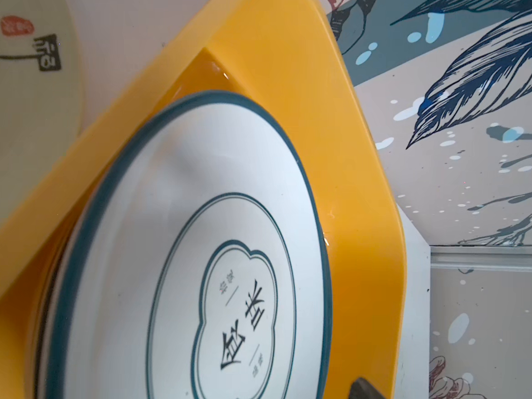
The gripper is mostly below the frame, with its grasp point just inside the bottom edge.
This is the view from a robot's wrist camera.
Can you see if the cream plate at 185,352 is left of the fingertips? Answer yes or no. yes
